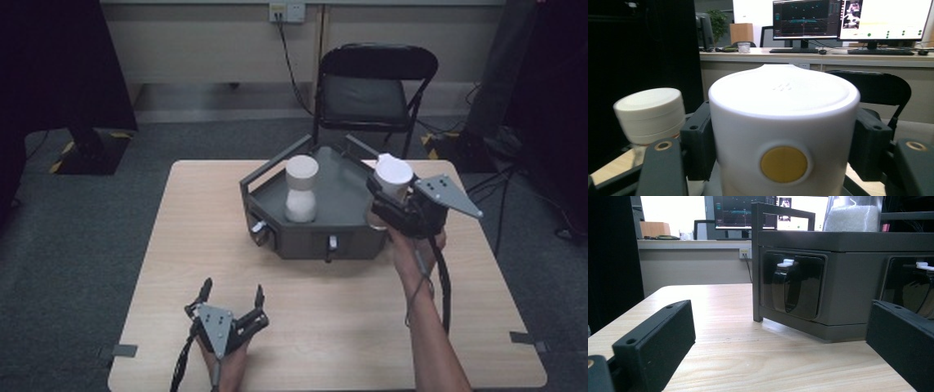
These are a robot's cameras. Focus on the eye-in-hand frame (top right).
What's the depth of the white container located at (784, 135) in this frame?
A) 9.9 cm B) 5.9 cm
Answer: B
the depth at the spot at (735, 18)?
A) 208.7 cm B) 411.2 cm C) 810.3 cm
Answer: B
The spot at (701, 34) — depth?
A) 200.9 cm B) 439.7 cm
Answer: A
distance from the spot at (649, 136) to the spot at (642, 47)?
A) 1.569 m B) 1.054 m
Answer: A
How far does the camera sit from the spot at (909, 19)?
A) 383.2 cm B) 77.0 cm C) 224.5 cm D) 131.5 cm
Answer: D
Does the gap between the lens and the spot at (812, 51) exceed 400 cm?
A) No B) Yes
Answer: A
